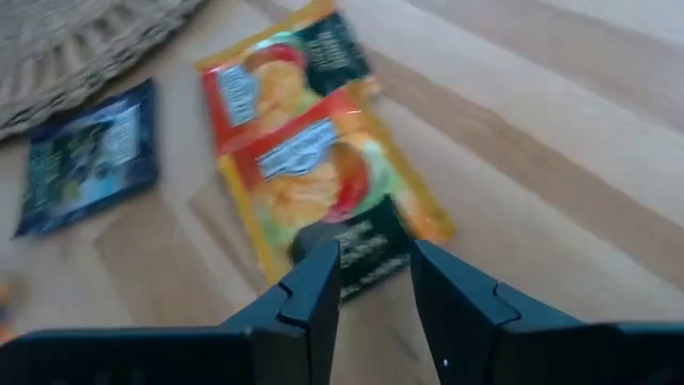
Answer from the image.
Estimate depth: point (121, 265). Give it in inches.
approximately 5.6 inches
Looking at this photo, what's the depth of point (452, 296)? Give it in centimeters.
approximately 7.5 centimeters
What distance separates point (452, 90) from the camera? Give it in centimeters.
approximately 13.4 centimeters
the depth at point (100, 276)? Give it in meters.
approximately 0.142 meters
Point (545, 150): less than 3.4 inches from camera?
nope
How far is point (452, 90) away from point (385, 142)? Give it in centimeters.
approximately 3.4 centimeters
